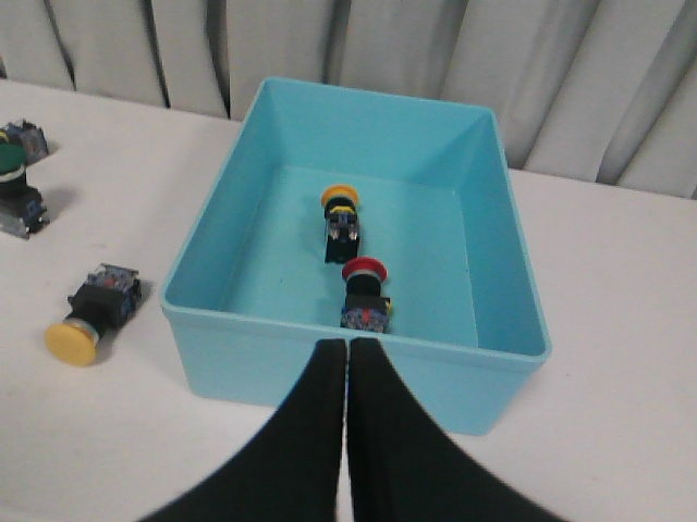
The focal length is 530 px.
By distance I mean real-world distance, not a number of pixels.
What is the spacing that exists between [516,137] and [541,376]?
321mm

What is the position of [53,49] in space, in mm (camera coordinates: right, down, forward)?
(-334, -229, 620)

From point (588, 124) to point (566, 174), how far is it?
7.3cm

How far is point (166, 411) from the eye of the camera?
378 millimetres

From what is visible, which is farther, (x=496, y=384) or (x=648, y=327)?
(x=648, y=327)

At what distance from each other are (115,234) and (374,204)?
258 millimetres

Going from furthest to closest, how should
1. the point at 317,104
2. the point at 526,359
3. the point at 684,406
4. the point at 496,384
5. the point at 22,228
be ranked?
the point at 317,104 → the point at 22,228 → the point at 684,406 → the point at 496,384 → the point at 526,359

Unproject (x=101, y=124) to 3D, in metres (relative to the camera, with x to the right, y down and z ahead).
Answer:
(-0.283, -0.144, 0.629)

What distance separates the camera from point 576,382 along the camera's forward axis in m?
0.440

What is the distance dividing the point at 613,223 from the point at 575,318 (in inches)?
6.77

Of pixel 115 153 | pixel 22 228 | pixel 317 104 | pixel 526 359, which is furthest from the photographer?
pixel 115 153

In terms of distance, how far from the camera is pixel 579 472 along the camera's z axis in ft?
1.252

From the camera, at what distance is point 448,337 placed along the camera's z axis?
0.458 metres

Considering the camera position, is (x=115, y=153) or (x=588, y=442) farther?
(x=115, y=153)

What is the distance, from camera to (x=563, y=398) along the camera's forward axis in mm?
427

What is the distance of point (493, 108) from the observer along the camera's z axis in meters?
0.603

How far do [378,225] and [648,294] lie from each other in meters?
0.272

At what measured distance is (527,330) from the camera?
1.167ft

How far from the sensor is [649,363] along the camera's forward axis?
0.464 metres

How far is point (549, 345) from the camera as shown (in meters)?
0.325

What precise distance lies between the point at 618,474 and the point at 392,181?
354mm

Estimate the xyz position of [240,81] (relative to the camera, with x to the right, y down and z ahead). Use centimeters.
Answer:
(-11.8, -18.9, 60.6)

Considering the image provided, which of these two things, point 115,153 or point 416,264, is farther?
point 115,153
